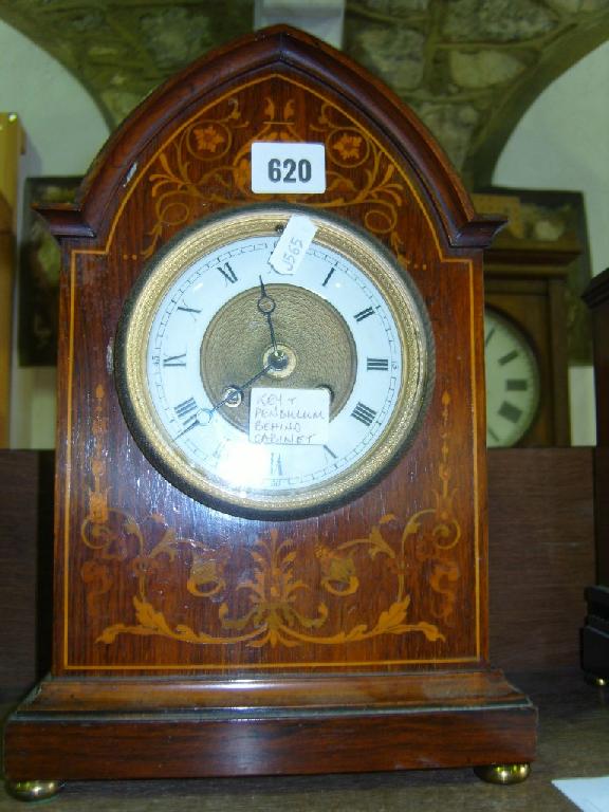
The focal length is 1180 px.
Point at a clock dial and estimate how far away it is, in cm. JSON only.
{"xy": [272, 365], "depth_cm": 54.7}
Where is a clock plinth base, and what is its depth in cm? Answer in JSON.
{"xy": [268, 725], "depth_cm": 50.9}
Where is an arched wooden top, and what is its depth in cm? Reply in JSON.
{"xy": [290, 63], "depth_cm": 56.1}
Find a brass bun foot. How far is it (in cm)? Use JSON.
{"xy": [33, 790], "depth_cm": 50.5}
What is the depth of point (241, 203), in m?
0.549
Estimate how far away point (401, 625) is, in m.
0.537
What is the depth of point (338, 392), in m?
0.548
